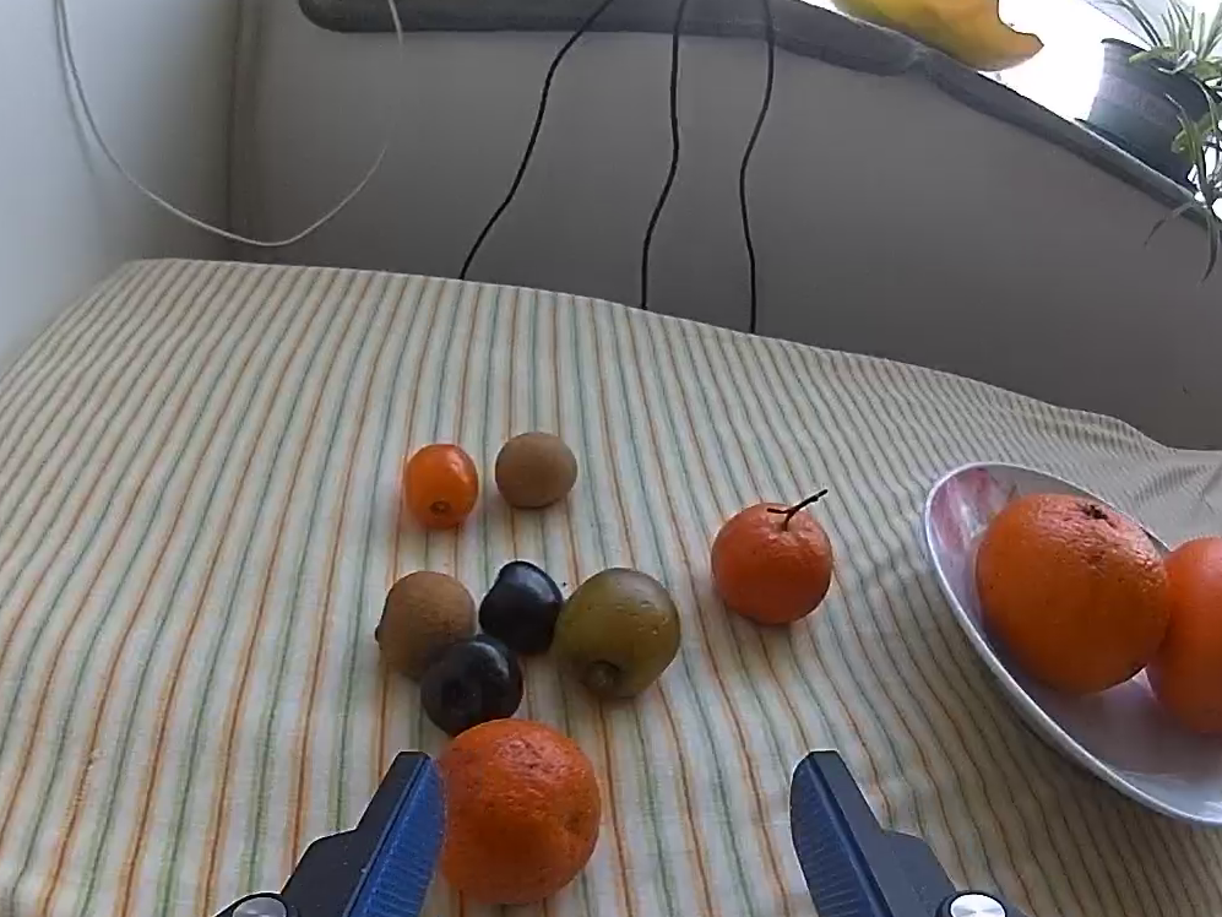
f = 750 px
<question>Can I get the width of the stemmed tangerine? Roughly is fine. Spell it out.</question>
<answer>four centimetres</answer>
<question>Depth reading at the table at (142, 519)? Roughly is fine. Spell it out.</question>
<answer>twenty centimetres</answer>
<question>Can you tell how far the stemmed tangerine is from the camera? Roughly is fine. Spell it out.</question>
<answer>twenty-two centimetres</answer>
<question>what depth is the small orange fruit at
Roughly is fine. Spell it out.</question>
<answer>twenty-two centimetres</answer>
